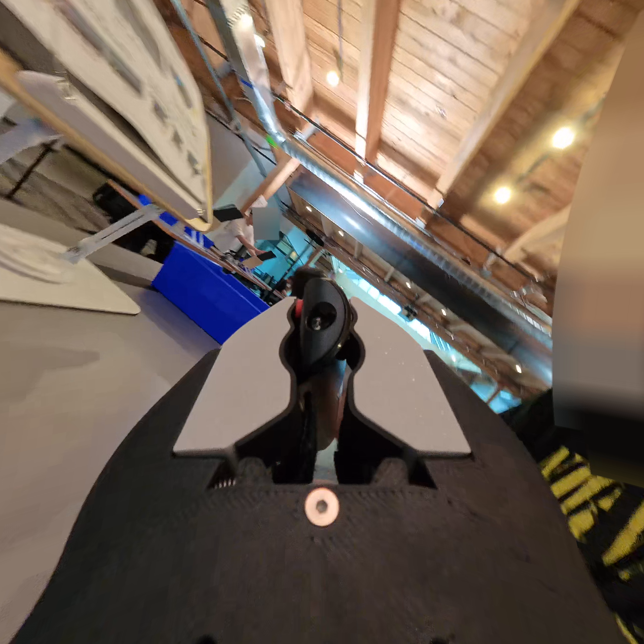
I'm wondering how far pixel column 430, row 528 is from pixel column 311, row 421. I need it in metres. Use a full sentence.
A straight line from pixel column 311, row 421 to pixel column 430, row 528 would be 0.05 m long.
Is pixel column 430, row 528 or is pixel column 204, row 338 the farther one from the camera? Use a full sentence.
In terms of distance to the camera, between pixel column 430, row 528 and pixel column 204, row 338 the larger belongs to pixel column 204, row 338.
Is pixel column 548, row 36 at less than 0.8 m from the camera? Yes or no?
No
